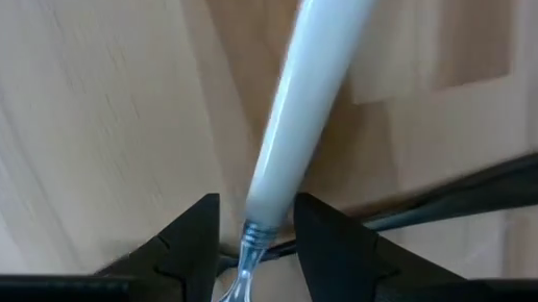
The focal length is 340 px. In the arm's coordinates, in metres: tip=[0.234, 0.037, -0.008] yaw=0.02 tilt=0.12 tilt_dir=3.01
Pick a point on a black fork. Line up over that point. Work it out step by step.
Black fork: pixel (480, 195)
Spot straight below the gripper: (262, 209)
Error right in the picture ≈ 0.066 m
Error up in the picture ≈ 0.007 m
Picture right, in the arm's axes = (cos(yaw), sin(yaw)) = (cos(0.02), sin(0.02)) = (1.000, 0.020)
Picture up, in the arm's axes = (-sin(yaw), cos(yaw)) = (-0.020, 1.000)
Move = error right · picture right + error up · picture up = 0.066 · (1.000, 0.020) + 0.007 · (-0.020, 1.000) = (0.066, 0.008) m
Target = tip + move = (0.234, 0.037) + (0.066, 0.008) = (0.300, 0.045) m
Distance to move = √(0.066² + 0.008²) = 0.066 m
Lined up already (within 0.02 m)? 0.066 ≥ 0.02, so no
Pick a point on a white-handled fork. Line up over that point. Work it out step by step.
White-handled fork: pixel (297, 117)
Spot straight below the gripper: (262, 209)
Error right in the picture ≈ 0.009 m
Error up in the picture ≈ 0.032 m
Picture right, in the arm's axes = (cos(yaw), sin(yaw)) = (cos(0.02), sin(0.02)) = (1.000, 0.020)
Picture up, in the arm's axes = (-sin(yaw), cos(yaw)) = (-0.020, 1.000)
Move = error right · picture right + error up · picture up = 0.009 · (1.000, 0.020) + 0.032 · (-0.020, 1.000) = (0.008, 0.032) m
Target = tip + move = (0.234, 0.037) + (0.008, 0.032) = (0.242, 0.069) m
Distance to move = √(0.008² + 0.032²) = 0.033 m
Lined up already (within 0.02 m)? 0.033 ≥ 0.02, so no
